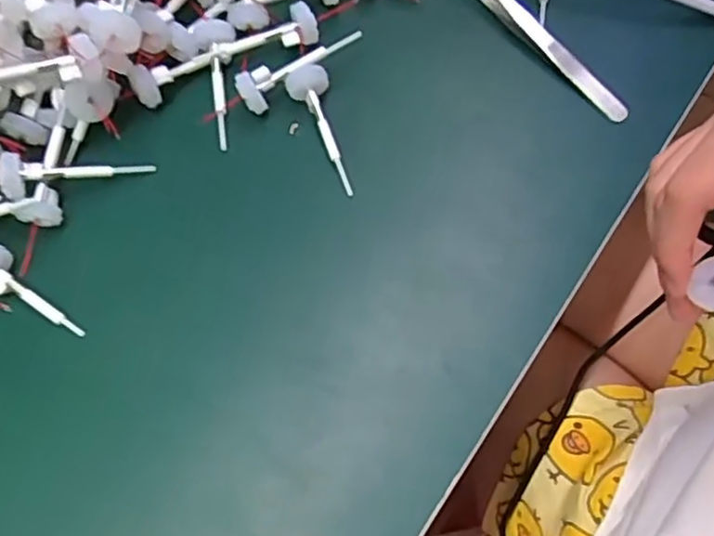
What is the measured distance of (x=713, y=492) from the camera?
0.391 m

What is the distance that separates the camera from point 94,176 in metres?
0.340

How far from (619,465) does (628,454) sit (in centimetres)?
1.0

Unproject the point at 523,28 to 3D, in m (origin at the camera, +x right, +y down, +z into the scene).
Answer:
(0.088, -0.124, 0.355)

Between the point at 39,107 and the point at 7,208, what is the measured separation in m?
0.057

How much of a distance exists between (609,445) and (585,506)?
5.0 cm

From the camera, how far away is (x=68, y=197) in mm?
343

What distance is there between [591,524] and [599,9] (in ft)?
1.040

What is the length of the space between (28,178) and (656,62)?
1.066 ft

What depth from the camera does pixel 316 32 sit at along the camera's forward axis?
1.191ft

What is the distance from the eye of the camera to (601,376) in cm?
51.3

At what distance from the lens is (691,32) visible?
36.5 centimetres

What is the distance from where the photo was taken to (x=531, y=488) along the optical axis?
1.576 ft

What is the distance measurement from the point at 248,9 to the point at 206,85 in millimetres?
45

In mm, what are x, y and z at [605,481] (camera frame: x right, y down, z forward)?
(168, 144, 436)

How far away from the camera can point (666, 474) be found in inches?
16.59

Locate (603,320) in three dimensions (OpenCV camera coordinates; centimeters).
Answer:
(19.5, 4.3, 51.8)

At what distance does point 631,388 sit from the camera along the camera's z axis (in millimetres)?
499
